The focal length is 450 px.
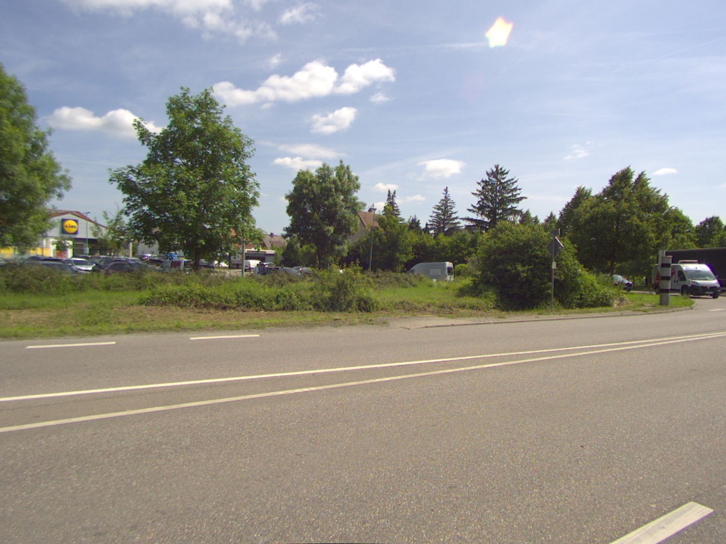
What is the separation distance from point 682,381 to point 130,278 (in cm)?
1774

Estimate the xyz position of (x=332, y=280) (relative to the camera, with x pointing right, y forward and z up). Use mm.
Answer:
(-1287, 18360, -351)

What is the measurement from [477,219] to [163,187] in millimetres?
56650

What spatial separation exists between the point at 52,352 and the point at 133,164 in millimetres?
15859

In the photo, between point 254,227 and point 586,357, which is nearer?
point 586,357

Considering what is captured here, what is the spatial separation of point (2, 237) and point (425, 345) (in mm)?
14058

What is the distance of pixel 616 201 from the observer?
119 feet

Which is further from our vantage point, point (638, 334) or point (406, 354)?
point (638, 334)

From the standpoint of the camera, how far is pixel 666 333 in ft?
39.0

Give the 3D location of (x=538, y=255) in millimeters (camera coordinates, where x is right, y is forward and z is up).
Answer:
(9253, 24142, 862)

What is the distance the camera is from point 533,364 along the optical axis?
746 centimetres

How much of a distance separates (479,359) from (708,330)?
8.72 m

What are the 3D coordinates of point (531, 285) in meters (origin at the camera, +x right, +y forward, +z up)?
(8.79, 23.92, -0.69)

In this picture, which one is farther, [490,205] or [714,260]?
[490,205]

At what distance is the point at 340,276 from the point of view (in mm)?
18079

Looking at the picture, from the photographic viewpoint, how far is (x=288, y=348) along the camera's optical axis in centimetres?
830

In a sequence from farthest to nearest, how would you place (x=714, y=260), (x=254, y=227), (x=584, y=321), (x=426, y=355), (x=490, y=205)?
1. (x=490, y=205)
2. (x=714, y=260)
3. (x=254, y=227)
4. (x=584, y=321)
5. (x=426, y=355)

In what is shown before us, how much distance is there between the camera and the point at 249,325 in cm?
1134

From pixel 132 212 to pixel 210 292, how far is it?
22.6 ft

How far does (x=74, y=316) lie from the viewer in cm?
1199

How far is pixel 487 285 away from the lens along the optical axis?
2483 cm

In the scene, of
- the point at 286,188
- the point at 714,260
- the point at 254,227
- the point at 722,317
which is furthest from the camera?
the point at 714,260

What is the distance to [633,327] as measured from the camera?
42.4 feet
